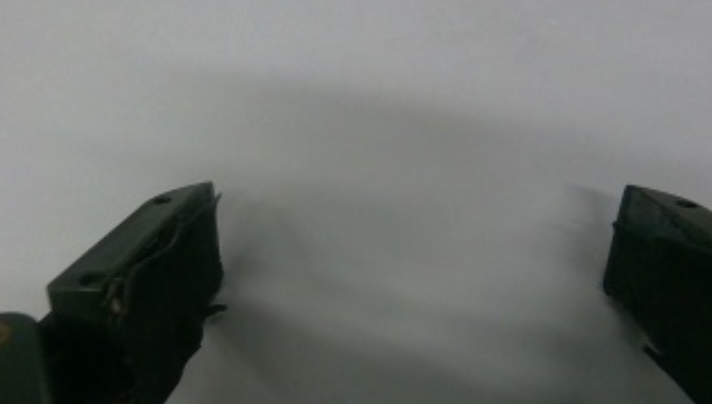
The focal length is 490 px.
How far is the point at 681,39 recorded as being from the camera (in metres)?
0.136

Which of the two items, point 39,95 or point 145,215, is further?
point 39,95

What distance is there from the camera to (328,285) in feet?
0.408

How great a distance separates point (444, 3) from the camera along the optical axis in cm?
14.4

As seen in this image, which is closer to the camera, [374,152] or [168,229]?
[168,229]

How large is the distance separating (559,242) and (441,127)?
0.043 metres

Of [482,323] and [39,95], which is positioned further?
[39,95]

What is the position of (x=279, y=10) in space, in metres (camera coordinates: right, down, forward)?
(-0.023, -0.057, 0.145)

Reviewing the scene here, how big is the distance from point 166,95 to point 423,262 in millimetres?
86

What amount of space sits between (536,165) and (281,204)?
0.069m

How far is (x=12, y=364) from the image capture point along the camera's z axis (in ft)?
0.193

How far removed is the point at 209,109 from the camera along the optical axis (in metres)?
0.138

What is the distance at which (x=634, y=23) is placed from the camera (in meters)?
0.137

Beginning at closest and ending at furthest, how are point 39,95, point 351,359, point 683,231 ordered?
point 683,231 < point 351,359 < point 39,95

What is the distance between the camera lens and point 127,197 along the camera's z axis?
0.437ft

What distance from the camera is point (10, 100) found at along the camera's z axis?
14.1 cm

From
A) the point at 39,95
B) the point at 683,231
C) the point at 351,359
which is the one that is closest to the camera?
the point at 683,231

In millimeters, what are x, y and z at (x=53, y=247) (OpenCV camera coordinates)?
(-80, 12, 131)

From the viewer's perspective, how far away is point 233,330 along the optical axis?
12.3cm

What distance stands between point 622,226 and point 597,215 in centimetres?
3.4

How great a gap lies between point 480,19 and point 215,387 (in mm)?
123

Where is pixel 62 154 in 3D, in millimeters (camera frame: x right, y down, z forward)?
(-81, -13, 136)
